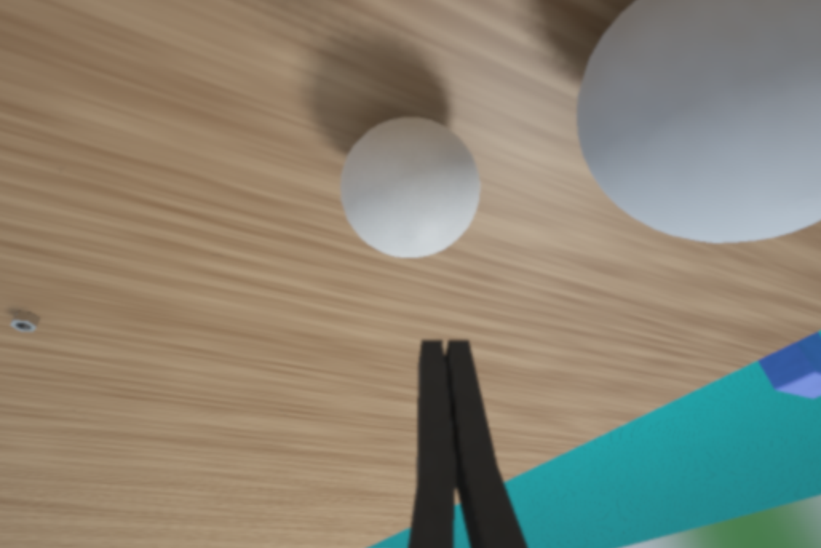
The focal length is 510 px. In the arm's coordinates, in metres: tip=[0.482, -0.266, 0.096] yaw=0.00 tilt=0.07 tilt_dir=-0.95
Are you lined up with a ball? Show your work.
Ball: pixel (409, 187)
Where the gripper would land: (427, 246)
Gap right in the image ≈ -0.006 m
Gap up in the image ≈ 0.019 m
Image right, in the arm's axes = (cos(yaw), sin(yaw)) = (cos(0.00), sin(0.00)) = (1.000, 0.000)
Image up, in the arm's axes = (-sin(yaw), cos(yaw)) = (0.000, 1.000)
Move = gap right × image right + gap up × image up = -0.006 × (1.000, 0.000) + 0.019 × (0.000, 1.000) = (-0.006, 0.019) m
Goal = tip + move = (0.482, -0.266) + (-0.006, 0.019) = (0.476, -0.247) m
Length of the move = √((-0.006)² + 0.019²) = 0.01992 m
Lined up (within 0.02 m)? 0.01992 < 0.02, so yes
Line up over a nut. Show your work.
Nut: pixel (26, 321)
Where the gripper would land: (427, 246)
Gap right in the image ≈ -0.173 m
Gap up in the image ≈ -0.091 m
Image right, in the arm's axes = (cos(yaw), sin(yaw)) = (cos(0.00), sin(0.00)) = (1.000, 0.000)
Image up, in the arm's axes = (-sin(yaw), cos(yaw)) = (0.000, 1.000)
Move = gap right × image right + gap up × image up = -0.173 × (1.000, 0.000) + (-0.091) × (0.000, 1.000) = (-0.173, -0.091) m
Goal = tip + move = (0.482, -0.266) + (-0.173, -0.091) = (0.309, -0.357) m
Length of the move = √((-0.173)² + (-0.091)²) = 0.195 m
Already lined up (within 0.02 m)? 0.195 ≥ 0.02, so no
